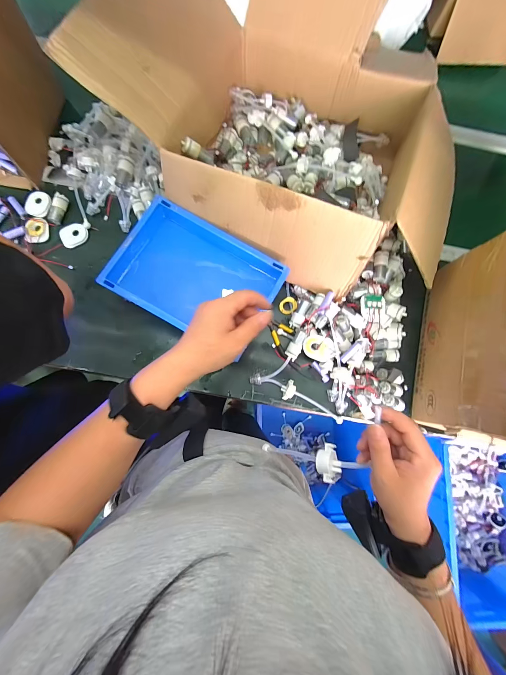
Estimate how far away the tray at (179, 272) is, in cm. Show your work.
Edge pixels: (134, 226), (273, 302)
Physical size ≈ 32.9 cm
Apparent size = sqrt((273 - 134)^2 + (302 - 226)^2) = 158 px
Focal length ≈ 260 px
Depth = focal length * physical size / apparent size = 260 * 32.9 / 158 = 54.1 cm
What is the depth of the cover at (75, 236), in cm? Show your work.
Edge pixels: (58, 235), (88, 235)
Physical size ≈ 6.7 cm
Apparent size = 88 - 58 = 30 px
Depth = focal length * physical size / apparent size = 260 * 6.7 / 30 = 58.1 cm
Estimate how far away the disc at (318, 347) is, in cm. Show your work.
Edge pixels: (302, 349), (334, 349)
Physical size ≈ 6.6 cm
Apparent size = 334 - 302 = 32 px
Depth = focal length * physical size / apparent size = 260 * 6.6 / 32 = 53.6 cm
